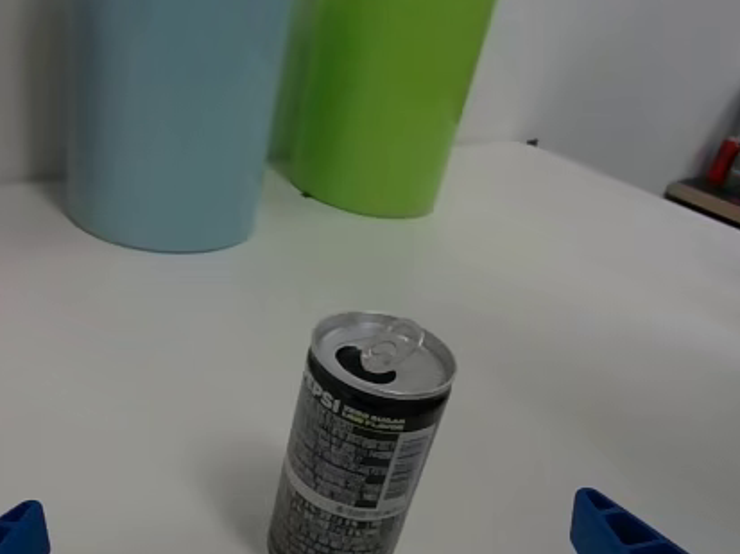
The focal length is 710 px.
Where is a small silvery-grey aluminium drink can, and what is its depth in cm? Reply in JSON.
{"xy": [368, 411], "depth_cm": 23.3}
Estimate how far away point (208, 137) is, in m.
0.48
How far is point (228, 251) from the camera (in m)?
0.53
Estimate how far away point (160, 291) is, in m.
0.47
